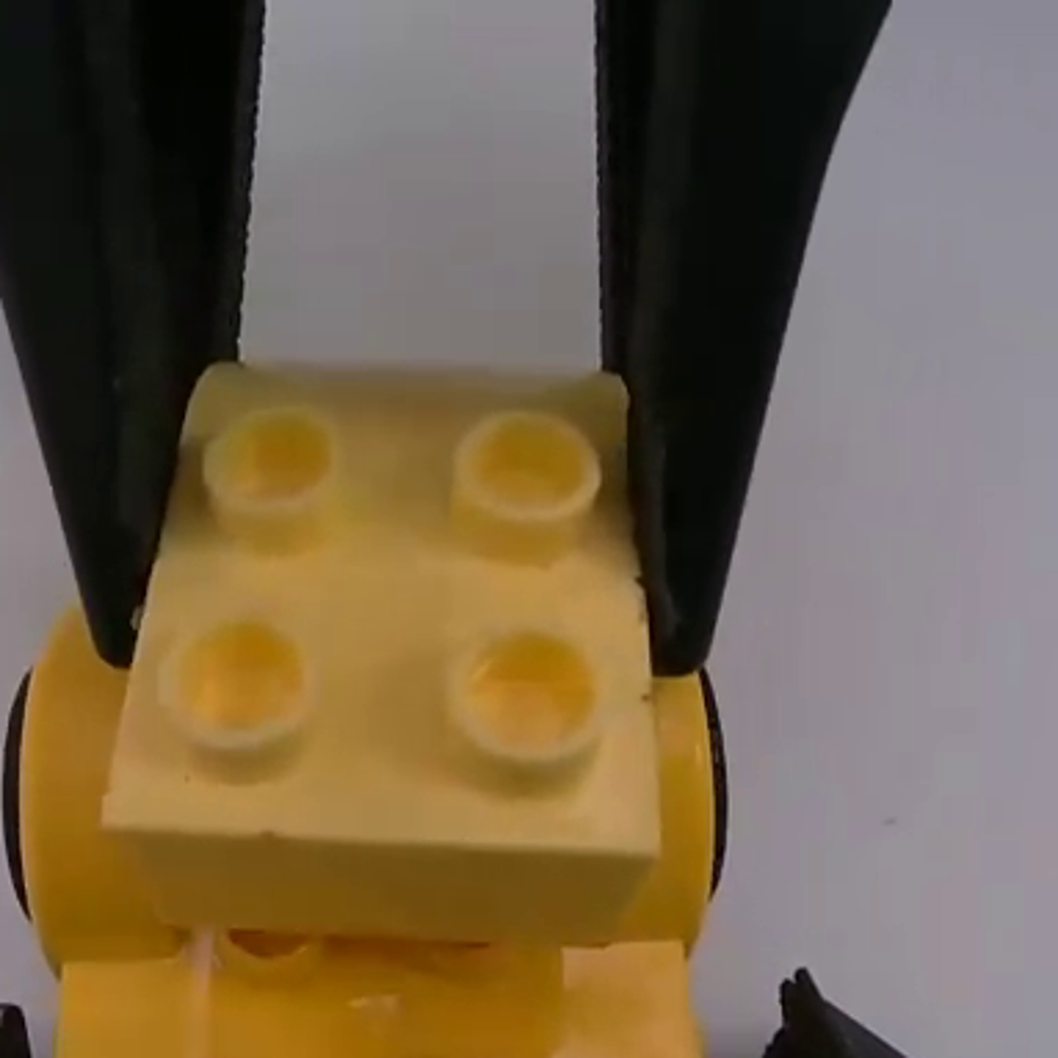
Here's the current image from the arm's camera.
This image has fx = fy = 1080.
Should the pale block @ [382, 636] go down or up in the frame in order to reach the yellow car?
Answer:
down
Is the pale block @ [382, 636] narrower than a width of 2 cm?
Answer:
no
